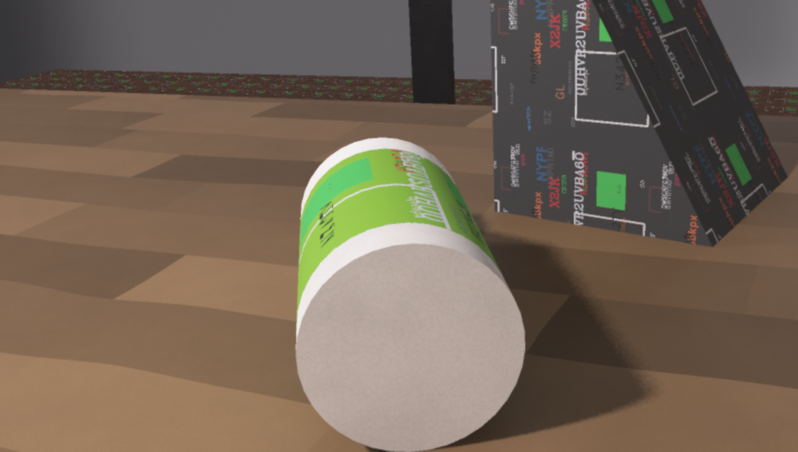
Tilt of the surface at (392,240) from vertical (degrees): 86
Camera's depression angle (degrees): 19
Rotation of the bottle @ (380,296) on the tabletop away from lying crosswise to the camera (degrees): 85
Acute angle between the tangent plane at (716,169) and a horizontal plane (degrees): 61
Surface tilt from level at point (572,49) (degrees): 90
